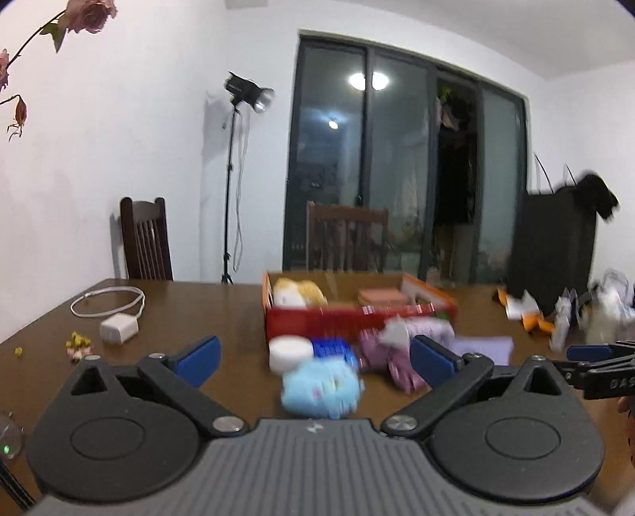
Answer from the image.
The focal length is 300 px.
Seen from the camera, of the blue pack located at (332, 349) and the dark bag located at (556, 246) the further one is the dark bag.
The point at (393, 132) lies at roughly two hundred seventeen centimetres from the camera.
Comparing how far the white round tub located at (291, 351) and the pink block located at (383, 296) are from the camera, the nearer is the white round tub.
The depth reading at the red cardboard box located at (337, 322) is forty-three centimetres.
